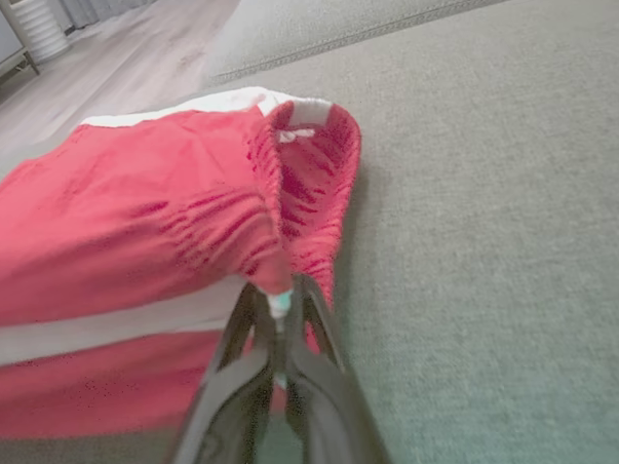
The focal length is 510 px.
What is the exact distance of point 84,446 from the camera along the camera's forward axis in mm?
177

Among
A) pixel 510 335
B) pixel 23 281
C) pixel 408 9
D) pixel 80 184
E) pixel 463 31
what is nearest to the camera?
pixel 23 281

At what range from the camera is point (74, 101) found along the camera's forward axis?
84.32 inches

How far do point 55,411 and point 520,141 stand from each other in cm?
20.9

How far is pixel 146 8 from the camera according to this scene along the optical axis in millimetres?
3501

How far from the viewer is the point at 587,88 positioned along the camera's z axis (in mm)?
246

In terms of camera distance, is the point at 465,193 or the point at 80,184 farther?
the point at 80,184

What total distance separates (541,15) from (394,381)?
0.28 m

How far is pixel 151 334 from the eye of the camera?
0.420 feet

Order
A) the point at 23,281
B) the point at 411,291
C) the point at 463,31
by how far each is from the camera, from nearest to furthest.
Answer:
the point at 23,281
the point at 411,291
the point at 463,31

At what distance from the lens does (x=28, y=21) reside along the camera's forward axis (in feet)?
9.78

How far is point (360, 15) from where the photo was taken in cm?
59.4

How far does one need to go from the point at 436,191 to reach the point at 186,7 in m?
3.25

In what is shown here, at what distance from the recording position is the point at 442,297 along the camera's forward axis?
178 mm

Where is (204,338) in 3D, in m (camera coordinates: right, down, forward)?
(-0.027, 0.027, 0.126)

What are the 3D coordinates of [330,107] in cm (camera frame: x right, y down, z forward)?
(0.9, -5.4, 22.4)

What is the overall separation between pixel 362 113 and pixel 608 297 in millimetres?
167

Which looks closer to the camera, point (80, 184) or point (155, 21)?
point (80, 184)

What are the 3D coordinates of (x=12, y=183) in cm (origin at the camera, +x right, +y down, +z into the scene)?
(-21.8, -3.6, 35.8)

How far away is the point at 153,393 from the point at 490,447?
94mm

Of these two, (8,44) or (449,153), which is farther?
(8,44)

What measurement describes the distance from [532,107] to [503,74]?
0.04m

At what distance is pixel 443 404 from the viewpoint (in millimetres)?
152
